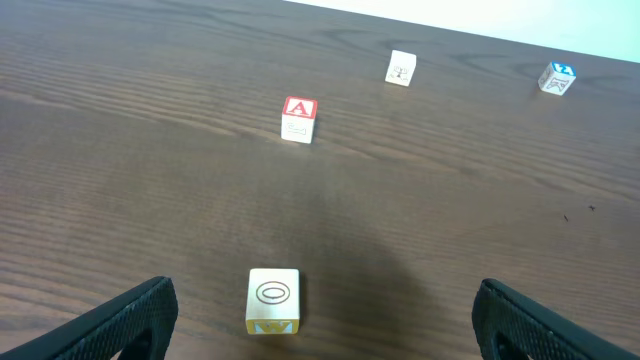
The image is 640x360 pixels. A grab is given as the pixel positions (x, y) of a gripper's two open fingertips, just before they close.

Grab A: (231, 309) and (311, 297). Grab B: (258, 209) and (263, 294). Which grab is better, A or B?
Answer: A

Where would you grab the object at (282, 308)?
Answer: [[231, 307], [314, 307]]

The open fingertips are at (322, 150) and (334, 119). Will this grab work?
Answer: No

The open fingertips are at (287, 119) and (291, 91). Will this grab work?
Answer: No

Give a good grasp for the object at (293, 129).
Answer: [[272, 123], [324, 132]]

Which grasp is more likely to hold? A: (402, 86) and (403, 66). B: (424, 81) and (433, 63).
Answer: A

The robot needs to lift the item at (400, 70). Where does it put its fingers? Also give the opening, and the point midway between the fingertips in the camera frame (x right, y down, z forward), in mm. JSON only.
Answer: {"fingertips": [[380, 61], [401, 88]], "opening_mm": 62, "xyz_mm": [86, -133, 407]}

